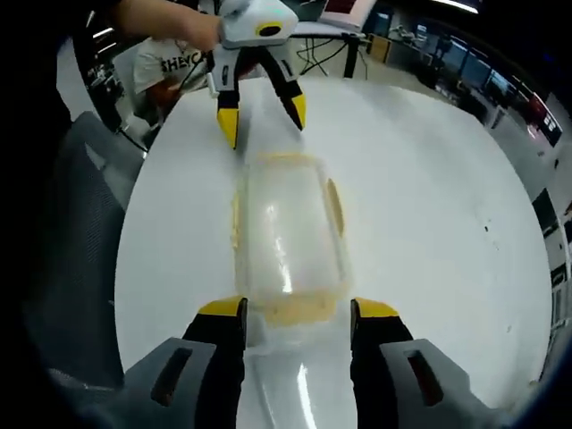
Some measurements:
The spot at (333, 348) has a depth from the camera of 14.3cm.
The spot at (365, 148) appears at a camera distance of 26.6cm.
Measured from the camera, the spot at (273, 362) is 13.6cm away.
distance from the spot at (273, 362) to the spot at (183, 122) is roughly 41.9cm
From the lens, the spot at (372, 283) is about 17.3cm away.
Measured in 3D, the distance from the spot at (365, 148) to the spot at (372, 283) is 20.0cm.
